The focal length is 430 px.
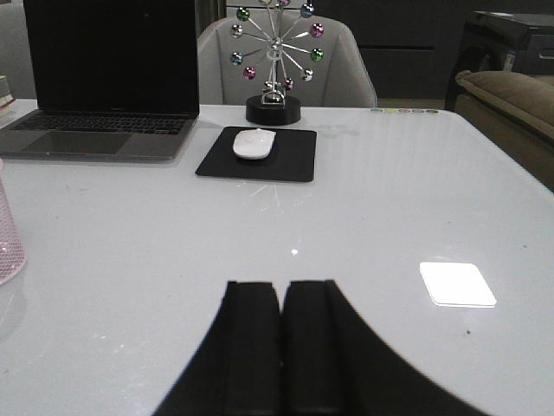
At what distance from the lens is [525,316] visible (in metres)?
0.360

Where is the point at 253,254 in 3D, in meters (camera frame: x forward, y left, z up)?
(0.429, 0.021, -0.057)

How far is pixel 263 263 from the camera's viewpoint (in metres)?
0.415

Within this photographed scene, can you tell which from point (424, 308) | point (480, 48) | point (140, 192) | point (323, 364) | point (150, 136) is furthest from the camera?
point (480, 48)

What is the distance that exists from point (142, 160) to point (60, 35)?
33.1 centimetres

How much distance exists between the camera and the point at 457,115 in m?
0.853

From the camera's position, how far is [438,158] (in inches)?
26.05

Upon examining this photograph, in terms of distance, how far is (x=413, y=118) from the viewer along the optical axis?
83.8 centimetres

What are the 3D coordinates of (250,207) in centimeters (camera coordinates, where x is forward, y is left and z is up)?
(51.3, 2.9, -1.1)

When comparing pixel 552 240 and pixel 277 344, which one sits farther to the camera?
pixel 552 240

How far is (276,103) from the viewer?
792 mm

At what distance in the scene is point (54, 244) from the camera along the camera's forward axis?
0.438 metres

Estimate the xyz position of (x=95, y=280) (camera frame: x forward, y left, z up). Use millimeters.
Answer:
(390, 162, -74)

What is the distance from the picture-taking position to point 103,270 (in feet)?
1.321

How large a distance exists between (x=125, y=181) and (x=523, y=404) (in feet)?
1.594

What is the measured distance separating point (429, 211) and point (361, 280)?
0.168 meters

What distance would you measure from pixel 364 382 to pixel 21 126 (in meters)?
0.794

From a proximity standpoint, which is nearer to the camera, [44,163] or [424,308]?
[424,308]

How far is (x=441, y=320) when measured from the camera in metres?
0.354

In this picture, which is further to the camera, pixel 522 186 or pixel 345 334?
pixel 522 186

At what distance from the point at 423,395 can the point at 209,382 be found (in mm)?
35

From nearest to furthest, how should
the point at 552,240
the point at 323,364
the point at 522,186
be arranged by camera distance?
the point at 323,364, the point at 552,240, the point at 522,186

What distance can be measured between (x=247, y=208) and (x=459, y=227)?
0.797 feet
